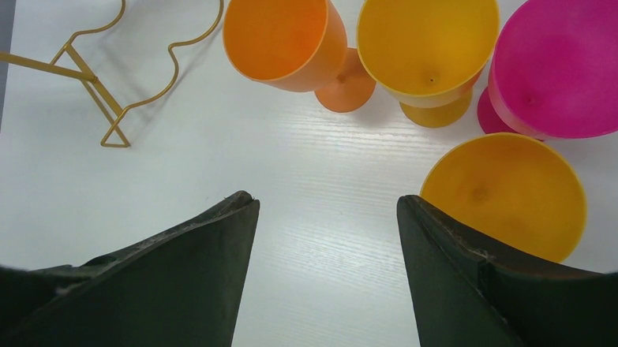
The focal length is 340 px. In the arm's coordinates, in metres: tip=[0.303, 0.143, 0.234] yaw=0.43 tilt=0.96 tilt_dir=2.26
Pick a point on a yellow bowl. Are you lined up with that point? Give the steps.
Yellow bowl: at (535, 201)
Where the gripper would land if lowered straight down: (401, 181)
Error right in the image ≈ 0.100 m
Error up in the image ≈ -0.006 m
Image right, in the arm's axes = (cos(yaw), sin(yaw)) = (cos(0.43), sin(0.43)) = (0.909, 0.417)
Image up, in the arm's axes = (-sin(yaw), cos(yaw)) = (-0.417, 0.909)
Move = error right × image right + error up × image up = 0.100 × (0.909, 0.417) + (-0.006) × (-0.417, 0.909) = (0.093, 0.036) m
Goal = tip + move = (0.303, 0.143) + (0.093, 0.036) = (0.396, 0.179) m
Distance to move = √(0.093² + 0.036²) = 0.100 m
Lined up (within 0.02 m)? 0.100 ≥ 0.02, so no
